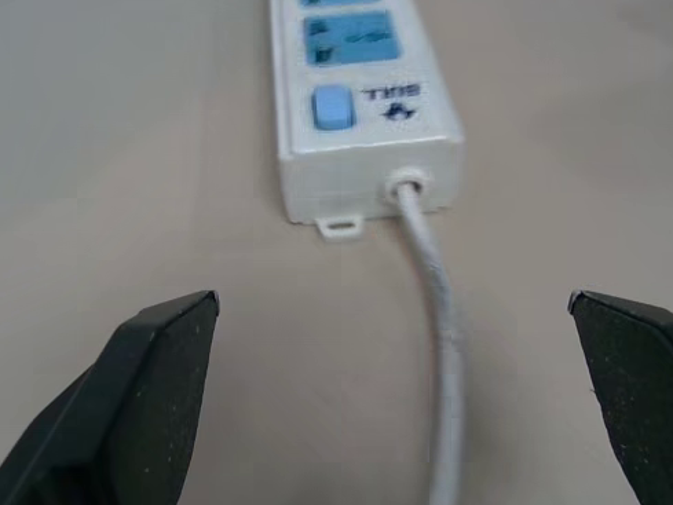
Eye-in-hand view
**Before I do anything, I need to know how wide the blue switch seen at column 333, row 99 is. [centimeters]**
1.2 cm

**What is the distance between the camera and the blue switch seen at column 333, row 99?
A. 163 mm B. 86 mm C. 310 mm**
A

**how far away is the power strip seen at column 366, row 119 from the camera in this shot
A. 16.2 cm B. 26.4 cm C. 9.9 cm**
A

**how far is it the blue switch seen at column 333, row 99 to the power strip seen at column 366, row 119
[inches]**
0.5 in

